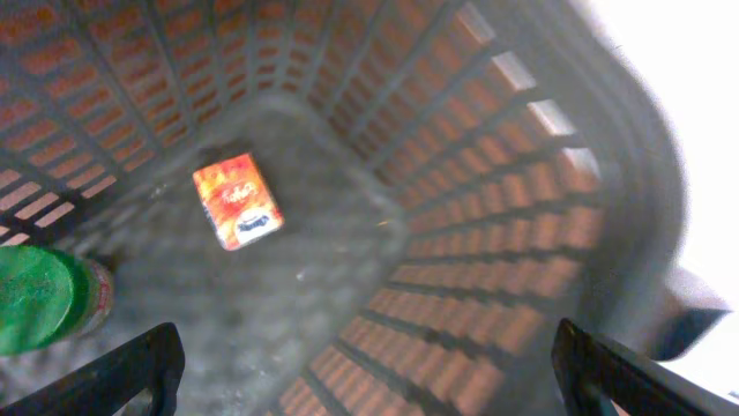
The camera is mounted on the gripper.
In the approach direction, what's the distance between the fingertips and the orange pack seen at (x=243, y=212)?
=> 252 millimetres in the pointing direction.
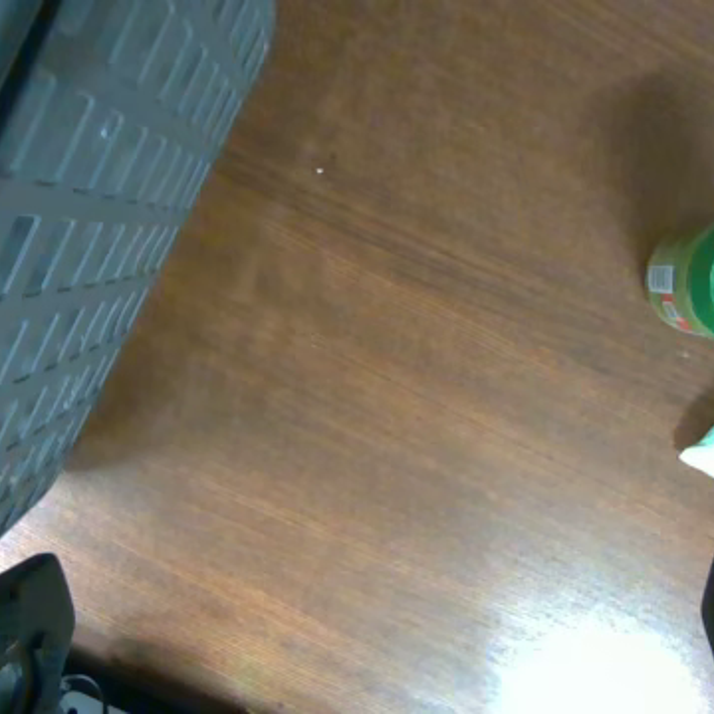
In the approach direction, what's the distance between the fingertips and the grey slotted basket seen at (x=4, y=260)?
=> 98 millimetres in the pointing direction.
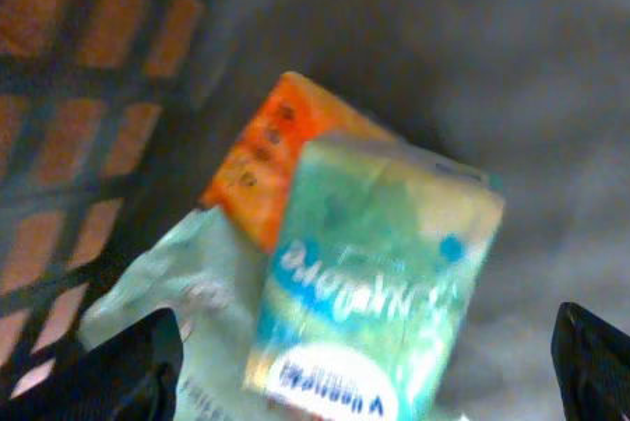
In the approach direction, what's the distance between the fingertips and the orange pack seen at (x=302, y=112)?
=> 56 millimetres in the pointing direction.
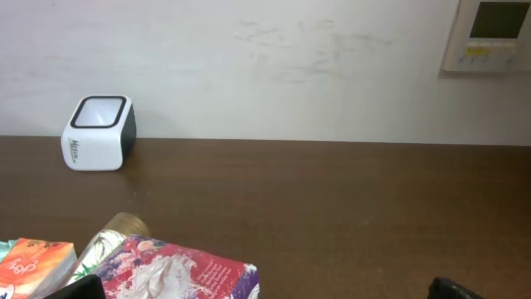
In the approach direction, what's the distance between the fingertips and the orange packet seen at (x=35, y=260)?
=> 132 millimetres in the pointing direction.
